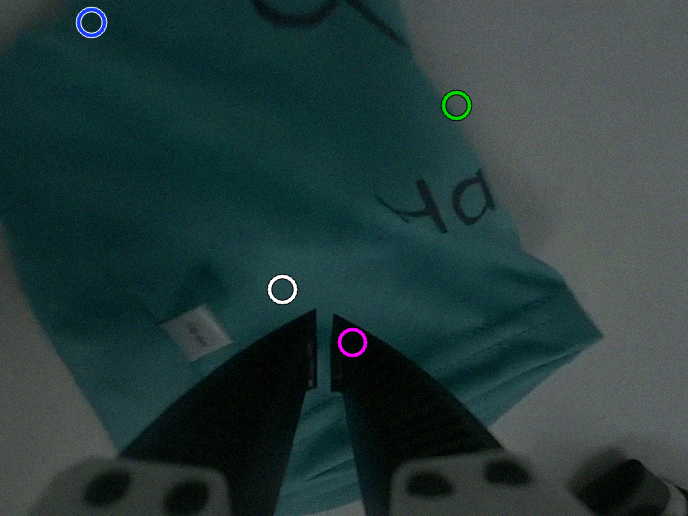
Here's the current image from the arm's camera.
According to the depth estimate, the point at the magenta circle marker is 5 in from the camera.
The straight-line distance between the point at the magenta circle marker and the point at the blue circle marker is 4 in.
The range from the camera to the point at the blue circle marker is 5 in.
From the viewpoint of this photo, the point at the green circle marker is 6 in away.
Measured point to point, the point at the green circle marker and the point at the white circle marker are 3 in apart.
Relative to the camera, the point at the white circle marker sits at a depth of 6 in.
